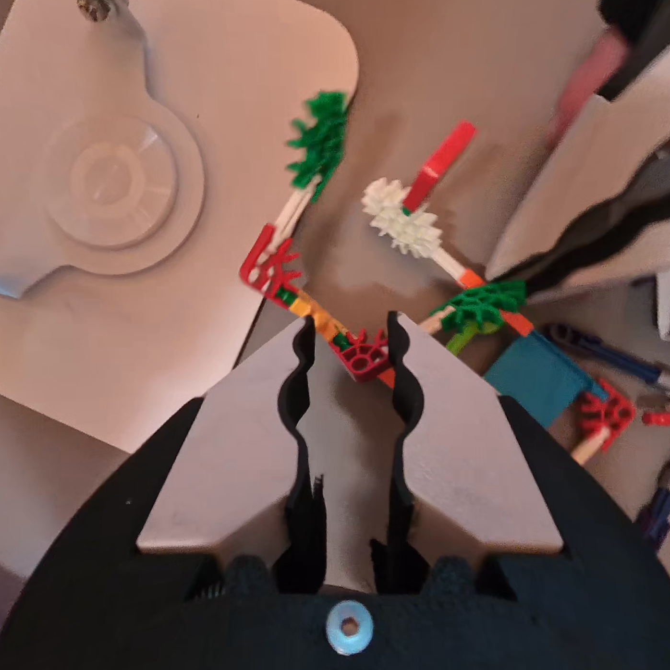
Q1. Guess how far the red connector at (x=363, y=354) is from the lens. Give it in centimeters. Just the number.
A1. 15.7

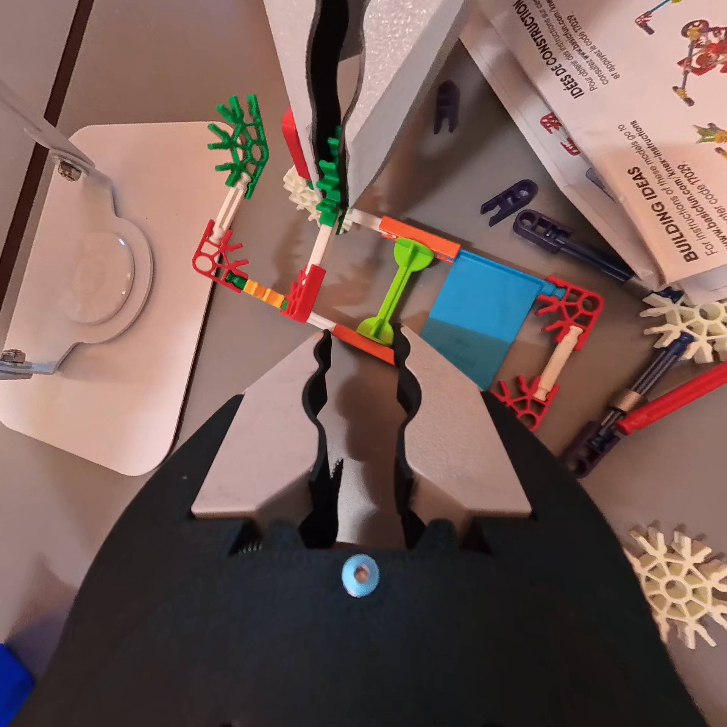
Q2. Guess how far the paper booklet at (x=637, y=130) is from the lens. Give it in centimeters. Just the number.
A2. 11.0

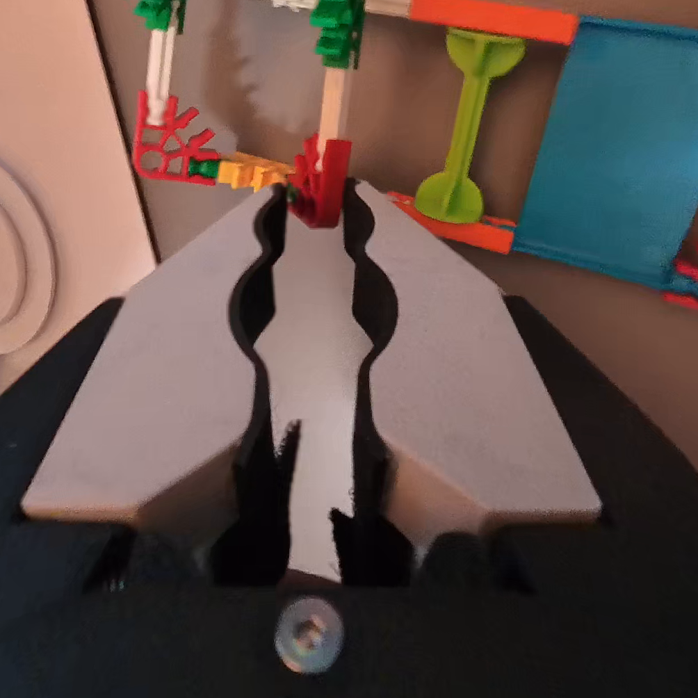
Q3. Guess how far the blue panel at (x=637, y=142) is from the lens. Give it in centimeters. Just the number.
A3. 13.3

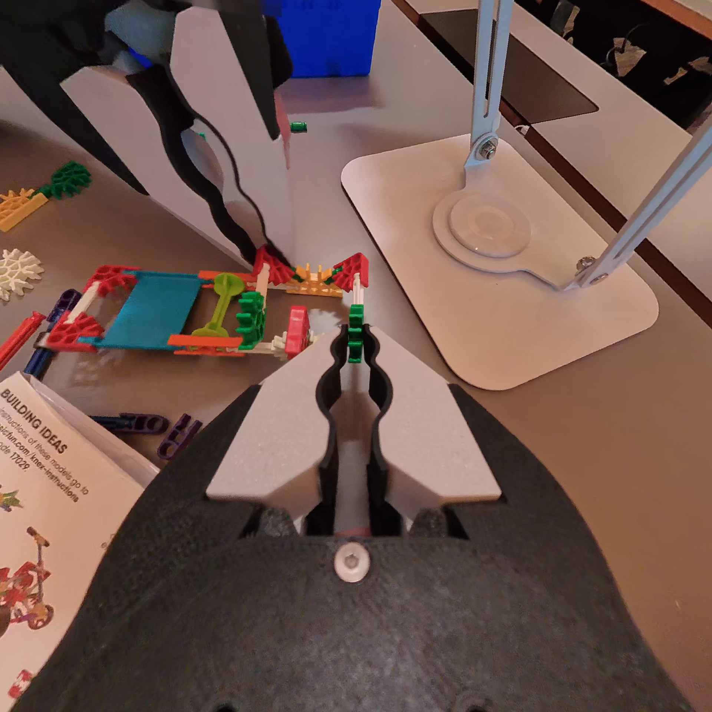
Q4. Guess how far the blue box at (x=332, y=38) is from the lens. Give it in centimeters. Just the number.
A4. 28.9

